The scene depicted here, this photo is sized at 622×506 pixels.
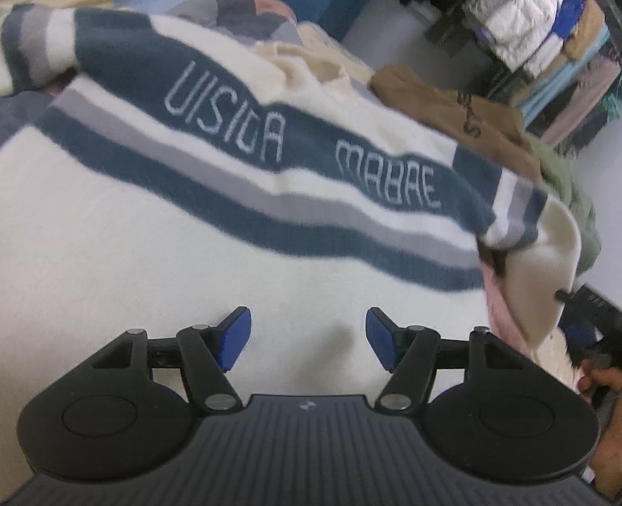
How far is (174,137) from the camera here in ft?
0.698

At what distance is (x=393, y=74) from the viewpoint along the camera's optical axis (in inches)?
27.04

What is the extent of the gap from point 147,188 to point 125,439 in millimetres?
166

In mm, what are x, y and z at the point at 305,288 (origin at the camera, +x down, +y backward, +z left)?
(24, -201, 4)

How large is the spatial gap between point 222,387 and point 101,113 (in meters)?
0.227

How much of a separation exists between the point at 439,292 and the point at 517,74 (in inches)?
63.71

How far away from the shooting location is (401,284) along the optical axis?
0.800ft

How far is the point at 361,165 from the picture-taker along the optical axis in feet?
1.067

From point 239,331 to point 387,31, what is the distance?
8.114ft

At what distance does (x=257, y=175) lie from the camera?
0.249 meters

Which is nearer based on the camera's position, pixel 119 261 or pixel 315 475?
pixel 315 475

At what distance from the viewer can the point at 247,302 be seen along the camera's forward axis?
17.4cm

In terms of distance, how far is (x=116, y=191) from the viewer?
0.153 meters

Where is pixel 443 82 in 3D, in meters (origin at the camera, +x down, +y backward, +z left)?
(-1.344, -1.882, -1.058)

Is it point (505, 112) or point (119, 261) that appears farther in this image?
point (505, 112)

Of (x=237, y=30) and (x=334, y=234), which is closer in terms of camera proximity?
(x=334, y=234)

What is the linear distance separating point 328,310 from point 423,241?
150 mm

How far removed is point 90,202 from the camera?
0.140 meters

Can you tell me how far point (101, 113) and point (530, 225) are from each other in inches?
23.36

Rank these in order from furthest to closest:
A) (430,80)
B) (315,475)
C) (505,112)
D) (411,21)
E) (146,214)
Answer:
(430,80) > (411,21) > (505,112) > (146,214) > (315,475)

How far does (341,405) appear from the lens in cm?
5.9

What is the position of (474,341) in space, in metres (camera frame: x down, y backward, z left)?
(0.030, -0.085, -0.055)

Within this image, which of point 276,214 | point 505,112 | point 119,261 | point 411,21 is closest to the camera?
point 119,261
